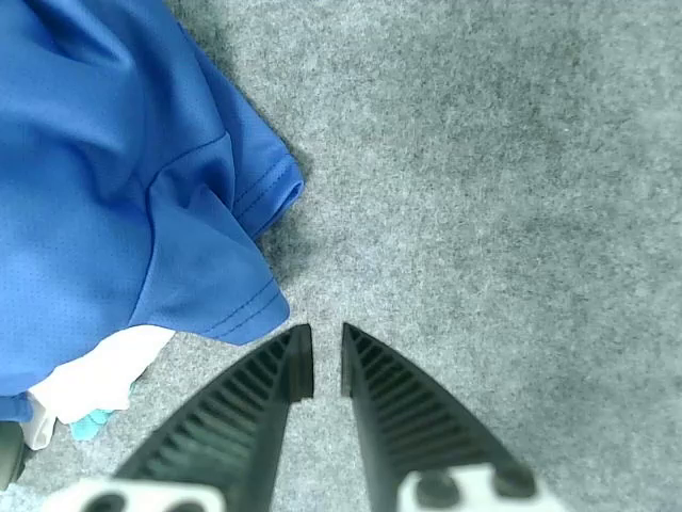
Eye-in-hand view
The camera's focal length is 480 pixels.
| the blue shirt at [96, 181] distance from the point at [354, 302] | 12.9 cm |
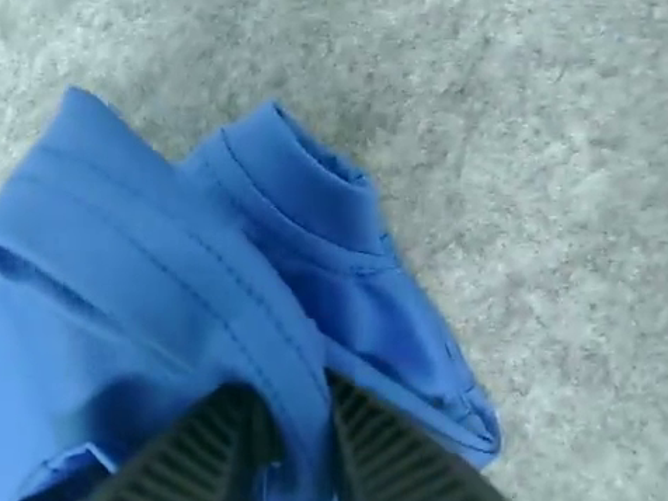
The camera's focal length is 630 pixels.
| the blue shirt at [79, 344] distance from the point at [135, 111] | 10.7 cm |
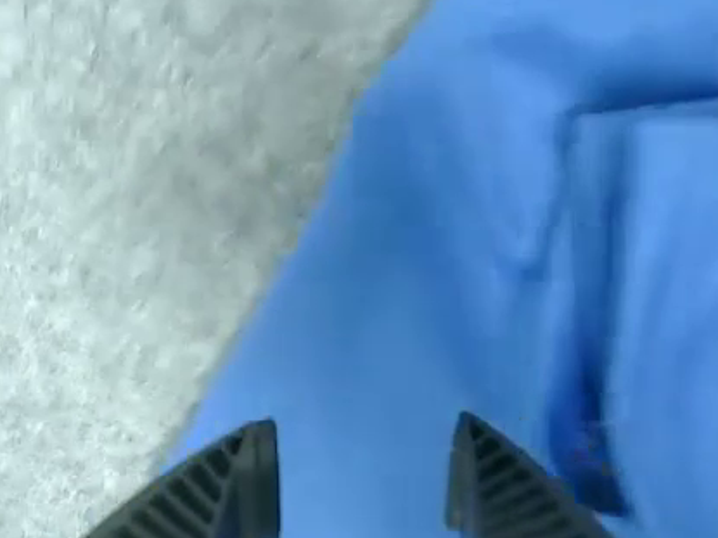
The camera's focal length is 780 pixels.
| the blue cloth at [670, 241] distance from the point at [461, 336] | 5.1 cm |
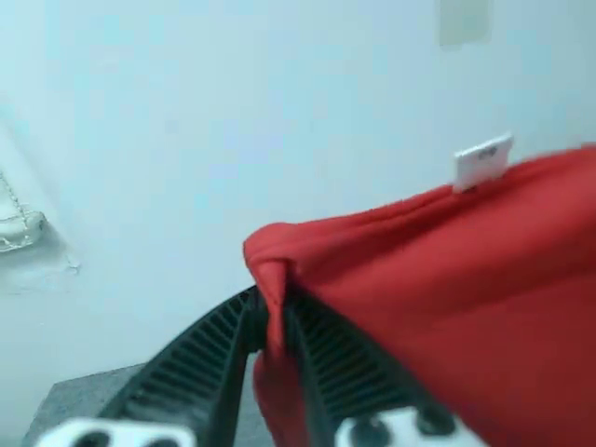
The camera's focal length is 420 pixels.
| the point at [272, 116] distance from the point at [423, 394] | 46.4 cm |
